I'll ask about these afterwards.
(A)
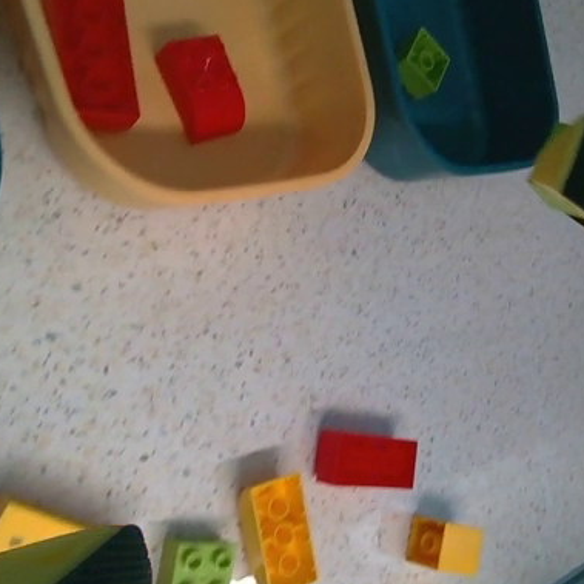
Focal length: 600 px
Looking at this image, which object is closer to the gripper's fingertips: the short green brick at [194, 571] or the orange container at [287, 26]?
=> short green brick
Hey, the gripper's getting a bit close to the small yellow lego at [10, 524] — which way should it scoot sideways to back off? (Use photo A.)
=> right
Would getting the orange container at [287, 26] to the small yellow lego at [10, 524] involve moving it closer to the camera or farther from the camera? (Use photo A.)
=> closer
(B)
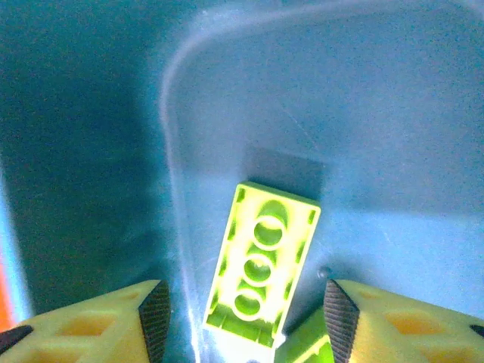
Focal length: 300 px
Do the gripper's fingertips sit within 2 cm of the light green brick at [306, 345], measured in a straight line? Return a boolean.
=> false
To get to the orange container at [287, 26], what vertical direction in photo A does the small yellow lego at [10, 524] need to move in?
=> up
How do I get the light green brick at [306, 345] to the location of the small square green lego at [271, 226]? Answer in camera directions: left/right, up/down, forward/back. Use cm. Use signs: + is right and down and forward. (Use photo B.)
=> (-1.3, -4.4, +0.4)
